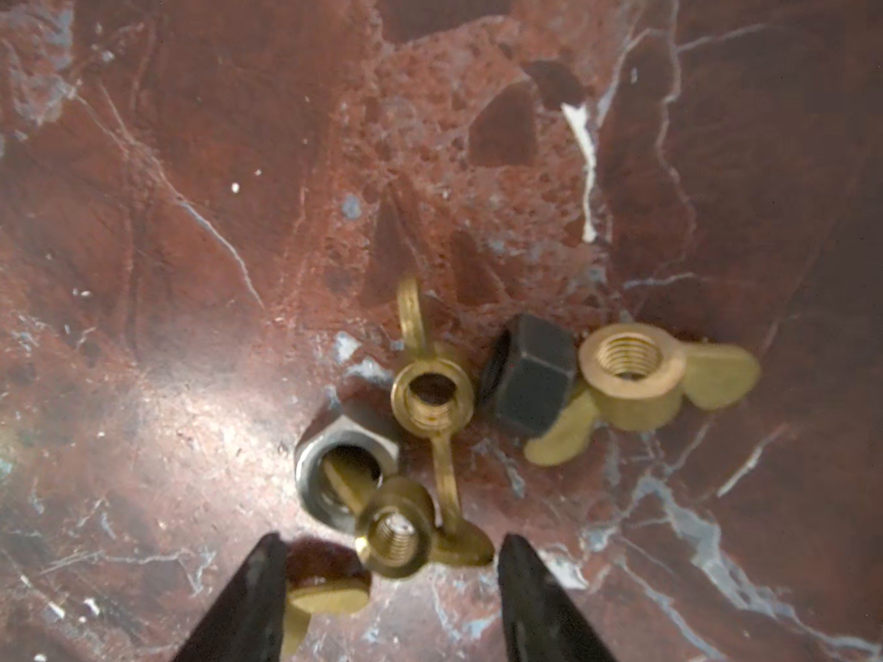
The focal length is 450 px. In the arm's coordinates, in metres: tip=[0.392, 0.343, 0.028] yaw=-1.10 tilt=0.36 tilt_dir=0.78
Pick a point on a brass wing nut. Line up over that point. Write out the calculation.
Brass wing nut: pixel (395, 538)
Where the gripper would land: (393, 552)
Error right in the picture ≈ 0.001 m
Error up in the picture ≈ 0.008 m
Picture right, in the arm's axes = (cos(yaw), sin(yaw)) = (cos(-1.10), sin(-1.10)) = (0.454, -0.891)
Picture up, in the arm's axes = (-sin(yaw), cos(yaw)) = (0.891, 0.454)
Move = error right × picture right + error up × picture up = 0.001 × (0.454, -0.891) + 0.008 × (0.891, 0.454) = (0.008, 0.003) m
New position = tip + move = (0.392, 0.343) + (0.008, 0.003) = (0.400, 0.346) m
Length of the move = √(0.008² + 0.003²) = 0.009 m
Lined up before moving (within 0.02 m)? 0.009 < 0.02, so yes
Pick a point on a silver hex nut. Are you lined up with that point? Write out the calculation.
Silver hex nut: pixel (310, 479)
Where the gripper would land: (393, 552)
Error right in the picture ≈ -0.019 m
Error up in the picture ≈ 0.013 m
Picture right, in the arm's axes = (cos(yaw), sin(yaw)) = (cos(-1.10), sin(-1.10)) = (0.454, -0.891)
Picture up, in the arm's axes = (-sin(yaw), cos(yaw)) = (0.891, 0.454)
Move = error right × picture right + error up × picture up = -0.019 × (0.454, -0.891) + 0.013 × (0.891, 0.454) = (0.003, 0.023) m
New position = tip + move = (0.392, 0.343) + (0.003, 0.023) = (0.395, 0.366) m
Length of the move = √(0.003² + 0.023²) = 0.023 m
Lined up (within 0.02 m)? 0.023 ≥ 0.02, so no
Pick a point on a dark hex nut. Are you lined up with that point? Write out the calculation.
Dark hex nut: pixel (528, 383)
Where the gripper would land: (393, 552)
Error right in the picture ≈ 0.025 m
Error up in the picture ≈ 0.038 m
Picture right, in the arm's axes = (cos(yaw), sin(yaw)) = (cos(-1.10), sin(-1.10)) = (0.454, -0.891)
Picture up, in the arm's axes = (-sin(yaw), cos(yaw)) = (0.891, 0.454)
Move = error right × picture right + error up × picture up = 0.025 × (0.454, -0.891) + 0.038 × (0.891, 0.454) = (0.045, -0.005) m
New position = tip + move = (0.392, 0.343) + (0.045, -0.005) = (0.437, 0.338) m
Length of the move = √(0.045² + (-0.005)²) = 0.045 m
Lined up (within 0.02 m)? 0.045 ≥ 0.02, so no
